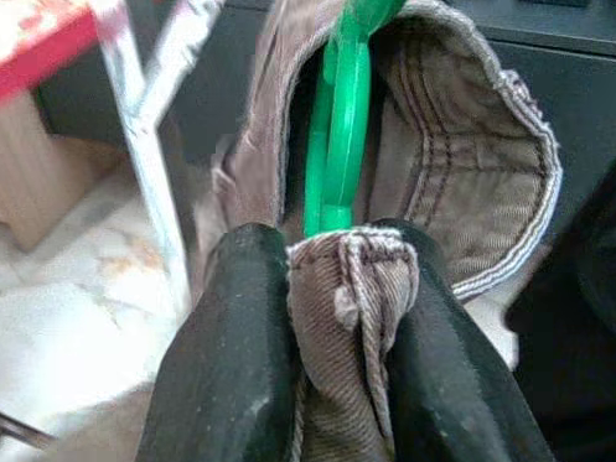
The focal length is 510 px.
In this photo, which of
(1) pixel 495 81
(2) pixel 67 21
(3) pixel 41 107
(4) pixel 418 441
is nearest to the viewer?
(4) pixel 418 441

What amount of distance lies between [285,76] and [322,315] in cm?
5.8

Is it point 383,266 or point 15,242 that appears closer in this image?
point 383,266

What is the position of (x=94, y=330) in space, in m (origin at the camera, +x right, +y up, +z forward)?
(-0.386, -0.180, 0.893)

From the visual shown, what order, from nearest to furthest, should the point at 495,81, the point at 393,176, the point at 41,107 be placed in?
1. the point at 495,81
2. the point at 393,176
3. the point at 41,107

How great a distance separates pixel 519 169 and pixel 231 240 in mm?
60

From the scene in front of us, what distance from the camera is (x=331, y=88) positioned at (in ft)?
0.325

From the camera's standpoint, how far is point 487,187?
10.8 centimetres

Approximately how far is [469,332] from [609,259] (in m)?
0.275

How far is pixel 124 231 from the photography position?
1.067 metres

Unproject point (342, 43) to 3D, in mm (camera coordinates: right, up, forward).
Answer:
(6, 34, 89)

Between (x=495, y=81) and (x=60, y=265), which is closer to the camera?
(x=495, y=81)

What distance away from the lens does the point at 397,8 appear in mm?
78

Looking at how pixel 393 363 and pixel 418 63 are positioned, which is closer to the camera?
pixel 393 363

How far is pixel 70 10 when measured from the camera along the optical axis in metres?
0.285

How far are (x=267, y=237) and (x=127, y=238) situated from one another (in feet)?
3.408

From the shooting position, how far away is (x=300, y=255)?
65 millimetres

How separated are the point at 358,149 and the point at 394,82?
2.2cm

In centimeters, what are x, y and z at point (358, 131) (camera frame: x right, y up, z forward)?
(0.9, 1.8, 9.3)

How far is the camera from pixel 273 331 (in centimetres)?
6.0

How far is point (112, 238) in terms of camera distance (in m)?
1.051

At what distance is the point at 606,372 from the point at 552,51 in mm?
436

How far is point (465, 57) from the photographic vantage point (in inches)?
3.61
